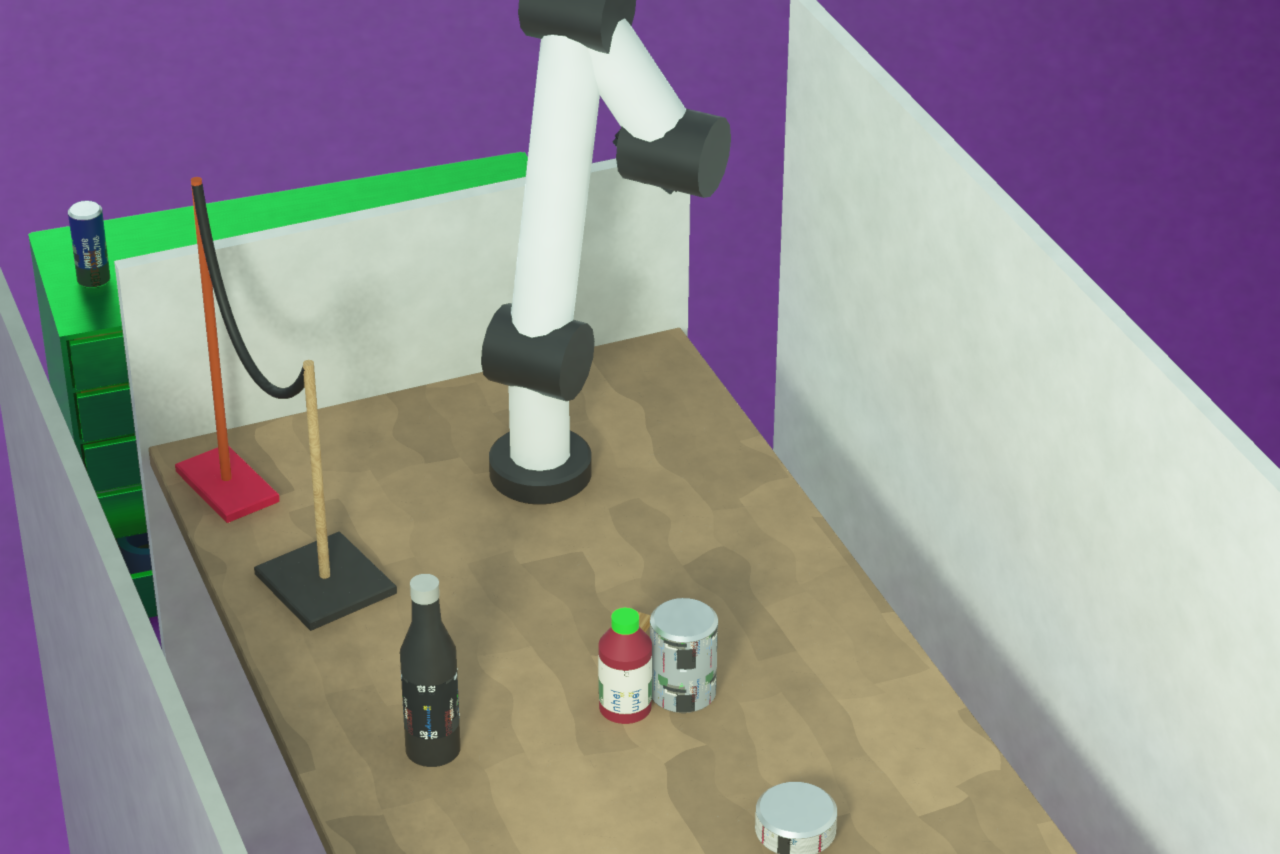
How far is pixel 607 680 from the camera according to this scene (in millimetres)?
3114

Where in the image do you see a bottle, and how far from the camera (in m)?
(625, 669), 3.095 m

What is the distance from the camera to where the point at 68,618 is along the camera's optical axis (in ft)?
10.77

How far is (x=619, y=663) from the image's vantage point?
10.140 feet

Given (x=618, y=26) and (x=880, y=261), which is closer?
(x=618, y=26)

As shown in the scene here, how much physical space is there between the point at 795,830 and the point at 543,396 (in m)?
0.69

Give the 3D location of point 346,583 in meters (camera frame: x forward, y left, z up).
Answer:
(3.314, 0.340, -0.182)

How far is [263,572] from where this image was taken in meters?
3.33

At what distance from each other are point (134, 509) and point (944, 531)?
1640 mm

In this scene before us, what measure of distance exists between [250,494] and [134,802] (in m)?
0.50

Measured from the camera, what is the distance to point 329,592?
330.1 centimetres

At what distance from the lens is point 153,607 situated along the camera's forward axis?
15.182 ft

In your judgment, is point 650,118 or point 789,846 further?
point 650,118

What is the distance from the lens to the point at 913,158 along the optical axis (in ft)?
10.97

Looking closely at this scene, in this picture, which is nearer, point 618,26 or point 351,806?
point 351,806

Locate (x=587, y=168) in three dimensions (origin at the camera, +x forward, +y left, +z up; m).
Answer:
(3.303, 0.061, 0.299)

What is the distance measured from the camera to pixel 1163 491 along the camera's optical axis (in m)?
2.95

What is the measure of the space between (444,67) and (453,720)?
329.5 centimetres
